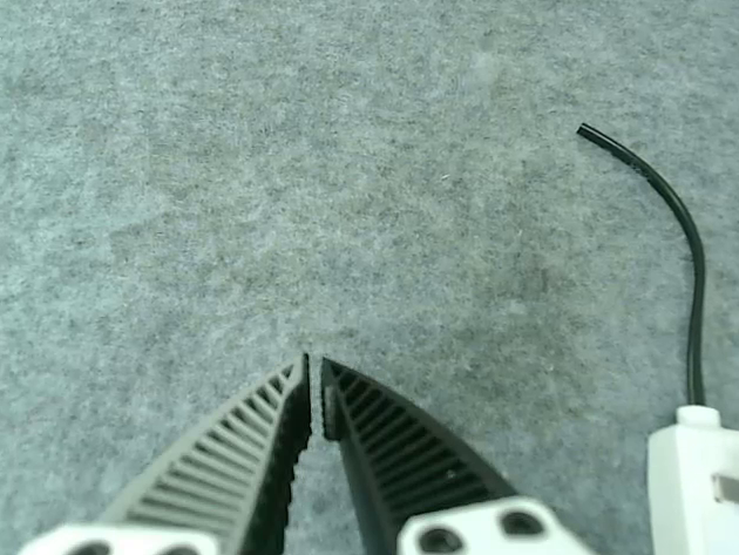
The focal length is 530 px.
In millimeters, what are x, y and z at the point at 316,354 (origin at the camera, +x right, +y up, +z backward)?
(-17, -25, -172)

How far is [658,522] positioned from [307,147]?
17.2 cm

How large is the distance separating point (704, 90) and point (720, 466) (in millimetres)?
168

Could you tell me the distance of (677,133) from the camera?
0.731 feet

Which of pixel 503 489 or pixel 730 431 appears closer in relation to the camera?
pixel 503 489

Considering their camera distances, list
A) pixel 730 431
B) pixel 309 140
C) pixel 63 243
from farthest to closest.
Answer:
pixel 309 140 > pixel 63 243 > pixel 730 431

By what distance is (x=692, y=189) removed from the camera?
21.1 cm

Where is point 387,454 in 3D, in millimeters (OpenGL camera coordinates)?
(3, -31, -94)

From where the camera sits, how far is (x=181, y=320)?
0.575 ft

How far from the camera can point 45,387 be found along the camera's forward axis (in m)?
0.164

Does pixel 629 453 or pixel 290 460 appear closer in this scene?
pixel 290 460

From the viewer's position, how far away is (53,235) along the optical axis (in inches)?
7.37

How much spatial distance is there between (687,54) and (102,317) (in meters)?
0.270

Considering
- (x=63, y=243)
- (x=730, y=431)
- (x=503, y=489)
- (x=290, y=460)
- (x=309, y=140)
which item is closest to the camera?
(x=503, y=489)

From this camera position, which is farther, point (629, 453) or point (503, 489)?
point (629, 453)

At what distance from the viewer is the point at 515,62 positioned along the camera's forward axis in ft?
0.773

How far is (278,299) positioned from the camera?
181mm

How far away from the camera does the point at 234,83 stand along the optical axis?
0.728 ft

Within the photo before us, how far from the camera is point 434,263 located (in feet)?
0.623

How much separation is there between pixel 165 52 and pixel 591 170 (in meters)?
0.184

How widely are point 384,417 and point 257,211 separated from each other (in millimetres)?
114

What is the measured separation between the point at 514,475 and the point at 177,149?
0.548ft

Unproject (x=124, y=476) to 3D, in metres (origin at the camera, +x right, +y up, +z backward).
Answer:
(-0.071, -0.058, -0.154)
